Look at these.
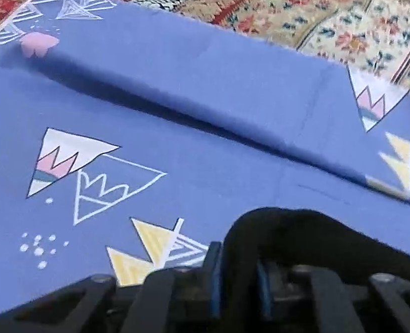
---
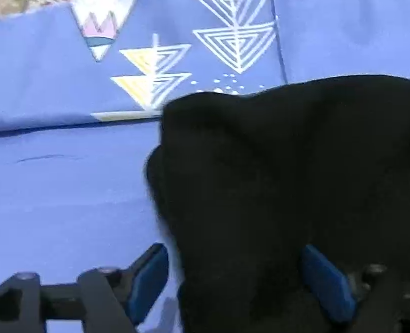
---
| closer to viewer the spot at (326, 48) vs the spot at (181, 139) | The spot at (181, 139) |
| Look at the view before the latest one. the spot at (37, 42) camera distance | 452 mm |
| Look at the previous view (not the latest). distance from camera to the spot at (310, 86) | 413 mm |
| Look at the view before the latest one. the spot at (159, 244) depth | 263 mm |
